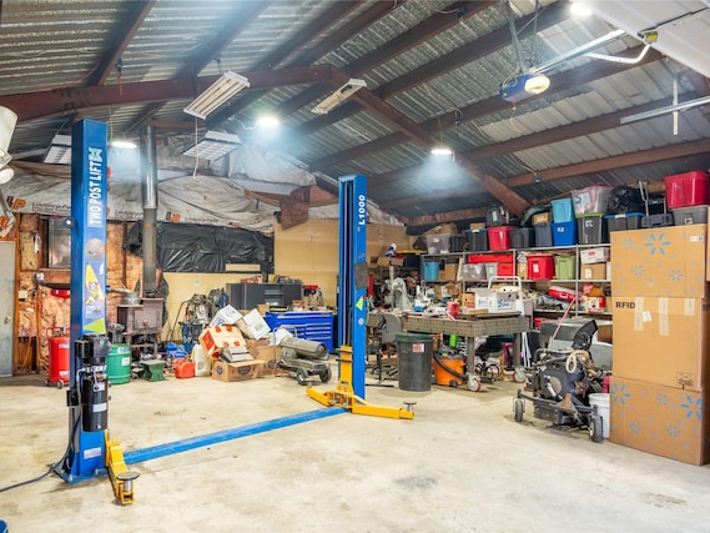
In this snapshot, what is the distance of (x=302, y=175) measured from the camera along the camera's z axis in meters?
9.82

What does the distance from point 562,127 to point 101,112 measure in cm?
634

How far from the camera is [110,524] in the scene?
264cm

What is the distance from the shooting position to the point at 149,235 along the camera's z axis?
25.2 ft

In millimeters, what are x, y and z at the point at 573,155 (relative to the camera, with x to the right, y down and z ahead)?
(3264, -1661, 7455)

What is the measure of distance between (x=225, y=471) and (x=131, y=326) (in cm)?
431

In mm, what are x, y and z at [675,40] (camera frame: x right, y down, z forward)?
(1917, -1351, 2995)

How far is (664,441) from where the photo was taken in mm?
3748

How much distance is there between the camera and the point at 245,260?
9169mm

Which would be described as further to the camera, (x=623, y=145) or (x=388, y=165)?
(x=388, y=165)

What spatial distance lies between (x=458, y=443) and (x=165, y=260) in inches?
239

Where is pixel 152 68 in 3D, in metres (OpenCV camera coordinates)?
(-2.21, -2.17, 5.36)

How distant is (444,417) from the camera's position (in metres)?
4.78

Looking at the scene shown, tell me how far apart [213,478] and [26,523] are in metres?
1.05

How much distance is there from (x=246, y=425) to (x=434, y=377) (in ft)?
9.58

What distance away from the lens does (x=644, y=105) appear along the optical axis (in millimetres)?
6078

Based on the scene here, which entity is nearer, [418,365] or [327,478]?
[327,478]

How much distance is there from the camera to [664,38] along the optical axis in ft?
9.72

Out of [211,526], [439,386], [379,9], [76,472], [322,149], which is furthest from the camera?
[322,149]

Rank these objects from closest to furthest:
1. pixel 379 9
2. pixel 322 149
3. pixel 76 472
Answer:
pixel 76 472
pixel 379 9
pixel 322 149

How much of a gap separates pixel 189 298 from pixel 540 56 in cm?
646

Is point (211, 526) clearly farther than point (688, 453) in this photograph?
No

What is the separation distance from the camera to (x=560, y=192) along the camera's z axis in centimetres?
840
